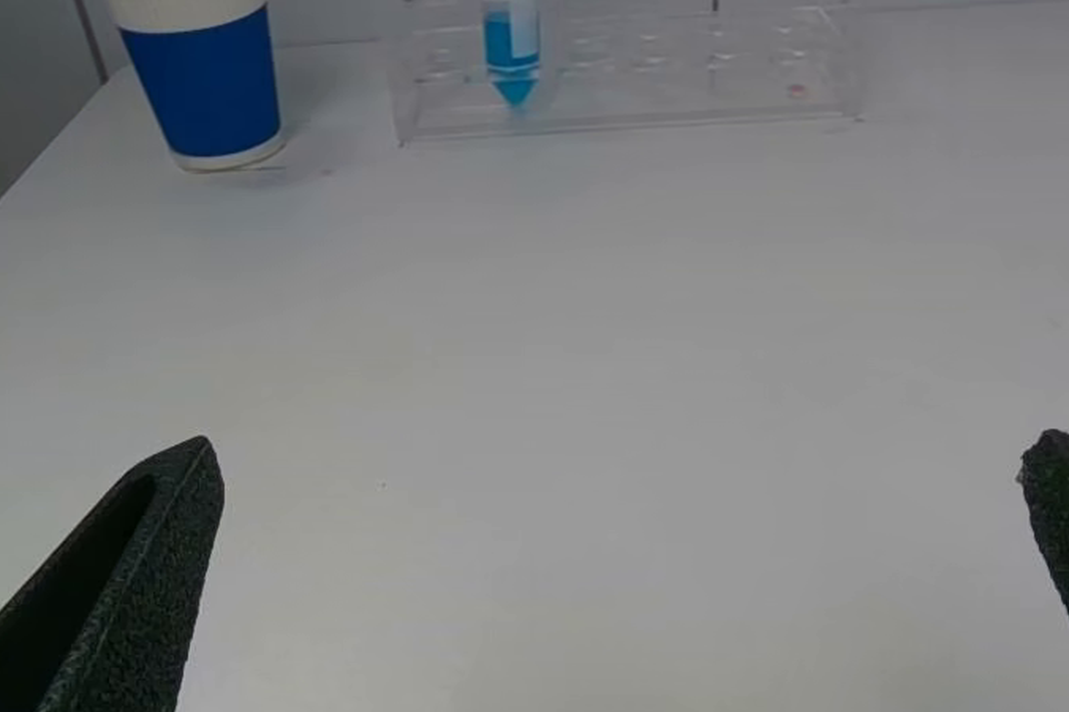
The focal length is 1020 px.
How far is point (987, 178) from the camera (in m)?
0.458
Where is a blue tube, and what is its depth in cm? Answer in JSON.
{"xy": [509, 29], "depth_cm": 51.3}
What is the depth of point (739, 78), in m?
0.546
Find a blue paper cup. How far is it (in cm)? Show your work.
Position in the image: (200, 51)
Edge pixels: (130, 58), (273, 42)
Size in pixels = √((273 − 130)² + (58 − 42)²) = 144 px
Real size ≈ 6.8 cm
Distance = focal length × real size / size in pixels = 1020 × 6.8 / 144 = 48.2 cm
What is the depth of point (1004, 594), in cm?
27.7
